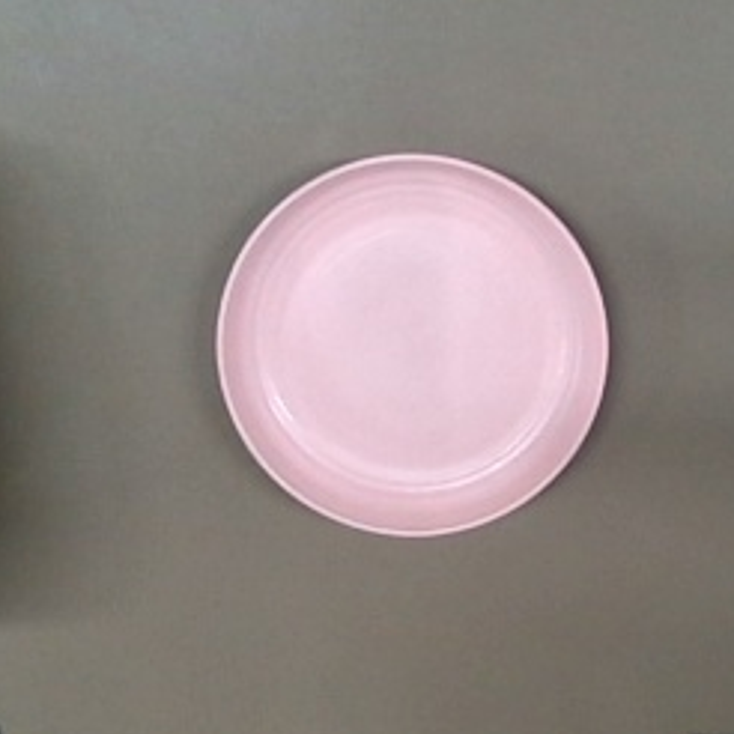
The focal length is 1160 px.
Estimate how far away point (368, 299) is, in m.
0.607
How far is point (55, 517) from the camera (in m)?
0.640
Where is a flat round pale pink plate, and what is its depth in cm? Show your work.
Position in the image: (413, 347)
Edge pixels: (216, 346), (610, 346)
Apparent span = 610 - 216 = 394 px
True span ≈ 20.3 cm
Depth = focal length · true span / apparent span = 1160 · 20.3 / 394 = 59.8 cm
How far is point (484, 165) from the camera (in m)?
0.592
